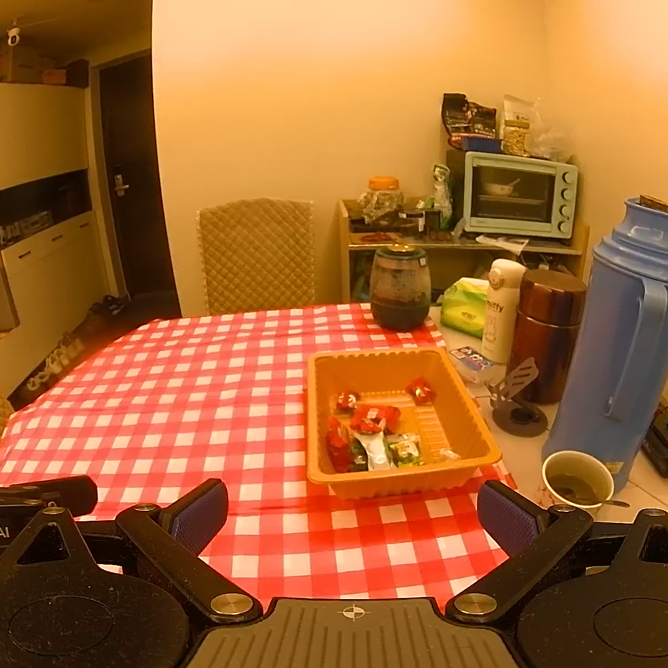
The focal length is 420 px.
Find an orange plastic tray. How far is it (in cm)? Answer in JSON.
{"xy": [451, 422], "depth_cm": 55.6}
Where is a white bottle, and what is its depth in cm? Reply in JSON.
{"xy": [507, 272], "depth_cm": 64.7}
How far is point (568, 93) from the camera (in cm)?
113.7
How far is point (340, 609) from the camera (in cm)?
5.6
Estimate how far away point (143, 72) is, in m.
2.252
